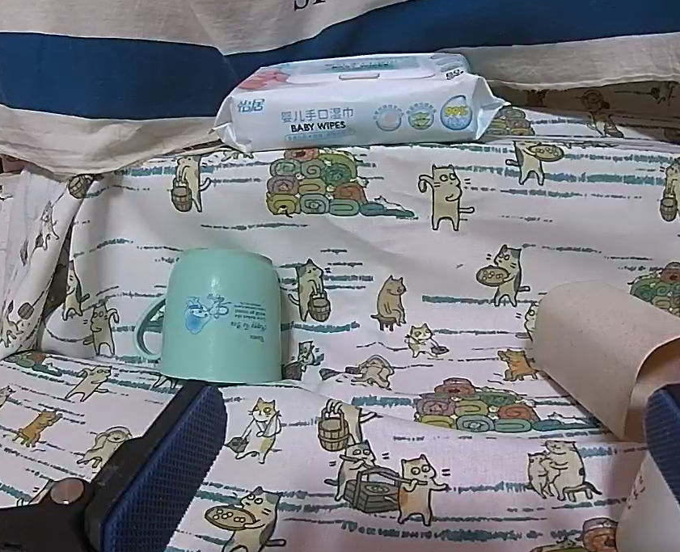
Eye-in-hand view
Q: What's the range from the camera to point <494, 21>, in cm?
A: about 37.4 cm
Q: Camera distance of the beige cup located at <605, 356>, in cm?
A: about 24.3 cm
Q: does the camera sit more than 24 cm from point <279, 276>
True or false?
A: true
Q: So how far away from us is the mint mug located at <221, 316> in this picture, in cm?
A: about 32.4 cm
Q: Which lies at a shorter distance from the camera: point <656, 191> or point <562, 354>?
A: point <562, 354>
Q: Find the depth of point <353, 427>. Give it in cm.
A: about 27.1 cm
Q: Which is at less depth: point <155, 292> or point <288, 389>?
A: point <288, 389>
